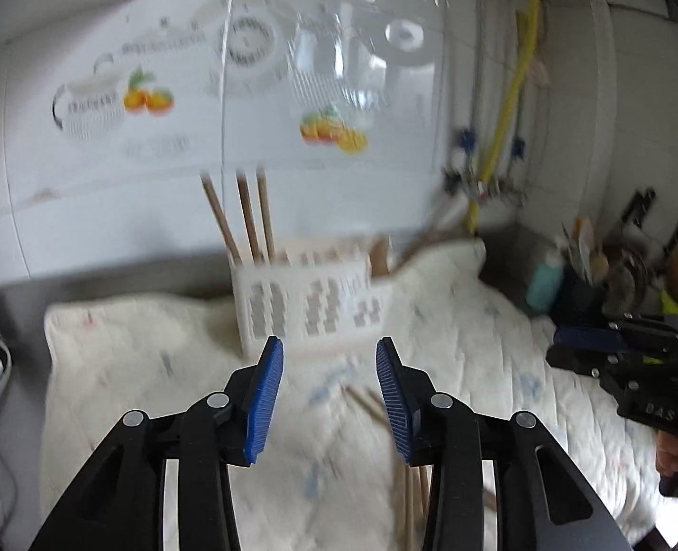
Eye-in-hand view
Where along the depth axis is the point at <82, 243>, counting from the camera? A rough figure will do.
I'd say 27cm.
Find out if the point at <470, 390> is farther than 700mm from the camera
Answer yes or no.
No
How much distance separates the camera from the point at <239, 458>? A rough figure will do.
Roughly 6cm from the viewpoint.
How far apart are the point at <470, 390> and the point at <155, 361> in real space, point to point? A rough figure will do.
roughly 41cm
